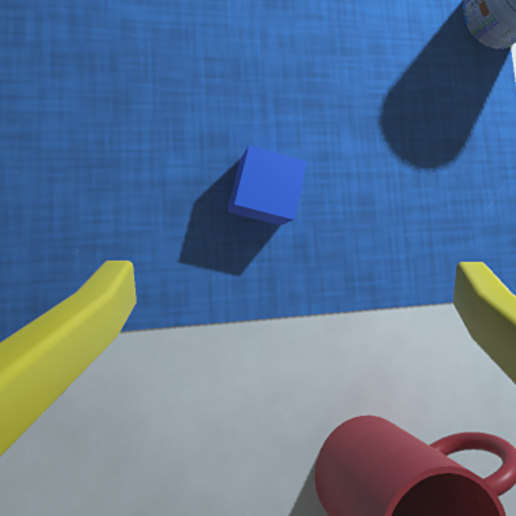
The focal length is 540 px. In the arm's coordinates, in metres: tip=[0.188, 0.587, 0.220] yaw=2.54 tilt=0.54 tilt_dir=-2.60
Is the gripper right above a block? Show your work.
Block: at (267, 186)
Going straight down, the gripper lands at: (230, 282)
Offset right in the picture ≈ 0.016 m
Offset up in the picture ≈ 0.056 m
Picture right, in the arm's axes = (cos(yaw), sin(yaw)) = (cos(2.54), sin(2.54)) = (-0.824, 0.566)
Picture up, in the arm's axes = (-sin(yaw), cos(yaw)) = (-0.566, -0.824)
Move = offset right · picture right + offset up · picture up = 0.016 · (-0.824, 0.566) + 0.056 · (-0.566, -0.824) = (-0.045, -0.037) m
Target = tip + move = (0.188, 0.587) + (-0.045, -0.037) = (0.143, 0.550) m
Distance to move = √((-0.045)² + (-0.037)²) = 0.058 m
Lined up (within 0.02 m)? 0.058 ≥ 0.02, so no
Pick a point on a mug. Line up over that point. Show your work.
Mug: at (394, 463)
Going straight down, the gripper lands at: (230, 282)
Offset right in the picture ≈ 0.074 m
Offset up in the picture ≈ -0.088 m
Picture right, in the arm's axes = (cos(yaw), sin(yaw)) = (cos(2.54), sin(2.54)) = (-0.824, 0.566)
Picture up, in the arm's axes = (-sin(yaw), cos(yaw)) = (-0.566, -0.824)
Move = offset right · picture right + offset up · picture up = 0.074 · (-0.824, 0.566) + (-0.088) · (-0.566, -0.824) = (-0.011, 0.114) m
Target = tip + move = (0.188, 0.587) + (-0.011, 0.114) = (0.177, 0.701) m
Distance to move = √((-0.011)² + 0.114²) = 0.115 m
Lined up to begin with (within 0.02 m)? 0.115 ≥ 0.02, so no
